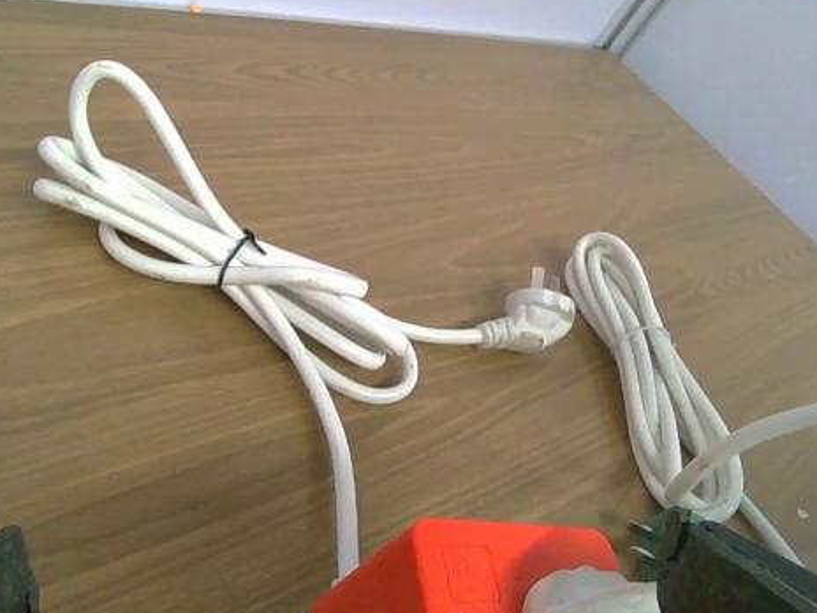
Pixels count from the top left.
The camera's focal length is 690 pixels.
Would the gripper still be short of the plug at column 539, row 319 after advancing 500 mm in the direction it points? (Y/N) N
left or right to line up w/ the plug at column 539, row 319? right
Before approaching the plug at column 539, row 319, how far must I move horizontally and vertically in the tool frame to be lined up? right by 96 mm / down by 73 mm
